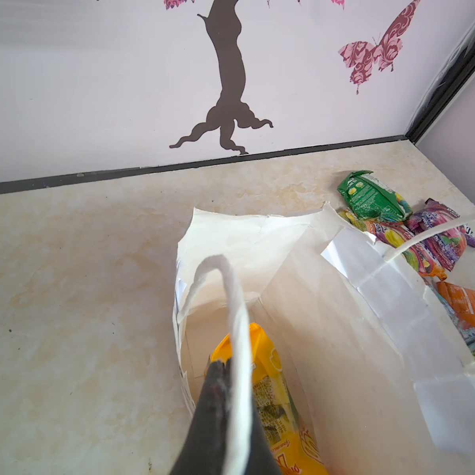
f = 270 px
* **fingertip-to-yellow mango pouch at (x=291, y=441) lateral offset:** Right by 0.067 meters
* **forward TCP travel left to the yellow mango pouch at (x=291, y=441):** 0.077 meters
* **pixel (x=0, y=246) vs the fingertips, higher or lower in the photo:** Higher
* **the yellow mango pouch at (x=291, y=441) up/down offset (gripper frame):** Down by 0.195 meters
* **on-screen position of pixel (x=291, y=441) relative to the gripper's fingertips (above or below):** Below
